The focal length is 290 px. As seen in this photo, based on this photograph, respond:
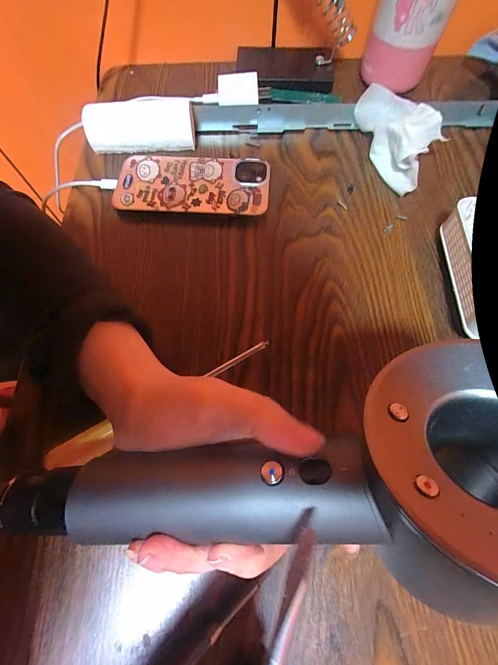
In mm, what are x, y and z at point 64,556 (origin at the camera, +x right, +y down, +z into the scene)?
(-110, 133, 170)

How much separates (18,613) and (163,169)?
1.147 ft

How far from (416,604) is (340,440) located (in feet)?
0.429

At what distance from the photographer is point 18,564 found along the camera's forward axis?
18.1 cm

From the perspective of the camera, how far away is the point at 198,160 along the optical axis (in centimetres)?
28.1

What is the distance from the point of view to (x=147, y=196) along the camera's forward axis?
0.873ft

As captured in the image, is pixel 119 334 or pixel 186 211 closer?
pixel 119 334

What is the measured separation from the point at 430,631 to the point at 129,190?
15.04 inches

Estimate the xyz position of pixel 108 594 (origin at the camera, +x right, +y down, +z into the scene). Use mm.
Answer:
(-82, 152, 166)

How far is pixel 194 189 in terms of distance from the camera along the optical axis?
26.9 centimetres

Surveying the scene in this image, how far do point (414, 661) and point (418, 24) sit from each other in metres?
0.480

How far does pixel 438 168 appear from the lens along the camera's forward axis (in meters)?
0.282

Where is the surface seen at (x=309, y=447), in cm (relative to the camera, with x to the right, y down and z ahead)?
(2.3, 4.3, 10.7)

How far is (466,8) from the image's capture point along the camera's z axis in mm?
304

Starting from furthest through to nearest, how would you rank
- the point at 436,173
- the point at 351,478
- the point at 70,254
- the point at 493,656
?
the point at 436,173 > the point at 70,254 > the point at 493,656 > the point at 351,478

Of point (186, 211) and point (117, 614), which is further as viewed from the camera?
point (186, 211)

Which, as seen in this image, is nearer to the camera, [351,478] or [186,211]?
[351,478]

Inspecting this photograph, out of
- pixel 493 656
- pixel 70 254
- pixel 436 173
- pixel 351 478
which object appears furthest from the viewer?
pixel 436 173

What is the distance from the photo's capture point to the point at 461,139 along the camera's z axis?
0.974 ft

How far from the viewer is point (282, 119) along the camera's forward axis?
0.304 metres

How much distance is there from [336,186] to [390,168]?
0.183 feet

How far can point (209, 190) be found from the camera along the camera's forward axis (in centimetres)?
26.7

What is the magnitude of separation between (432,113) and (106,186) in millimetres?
314
